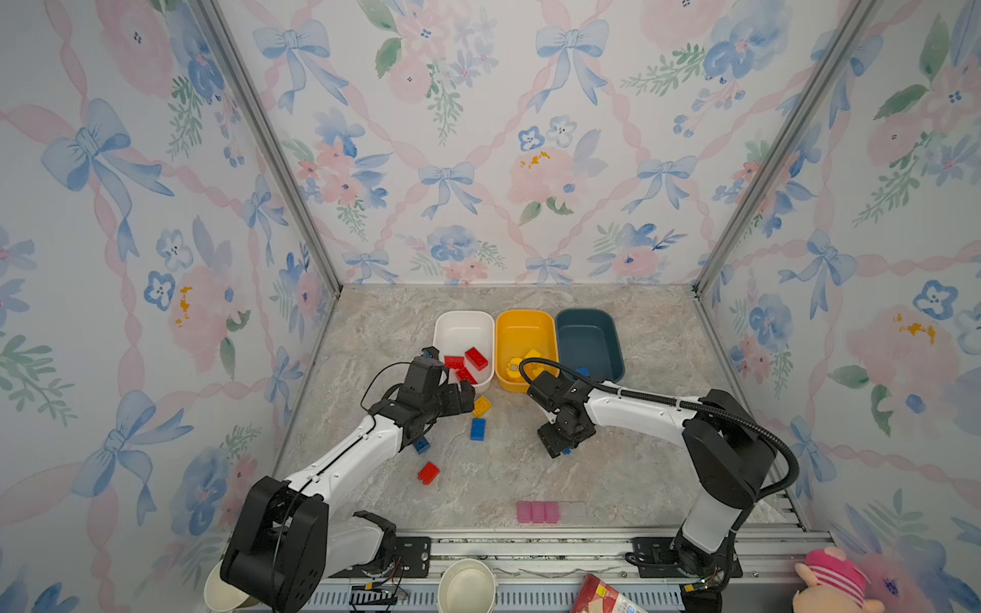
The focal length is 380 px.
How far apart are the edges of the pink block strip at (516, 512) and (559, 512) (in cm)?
9.1
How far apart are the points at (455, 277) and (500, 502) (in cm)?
69.9
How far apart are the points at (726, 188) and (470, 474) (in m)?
0.97
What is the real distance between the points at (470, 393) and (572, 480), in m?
0.31
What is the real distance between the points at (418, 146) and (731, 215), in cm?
86.5
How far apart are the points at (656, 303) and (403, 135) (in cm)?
86.9
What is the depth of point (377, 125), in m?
0.89
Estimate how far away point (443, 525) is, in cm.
79.7
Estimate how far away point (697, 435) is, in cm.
47.1
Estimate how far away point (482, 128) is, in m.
0.90
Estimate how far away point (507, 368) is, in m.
1.00
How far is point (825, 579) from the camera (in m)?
0.68
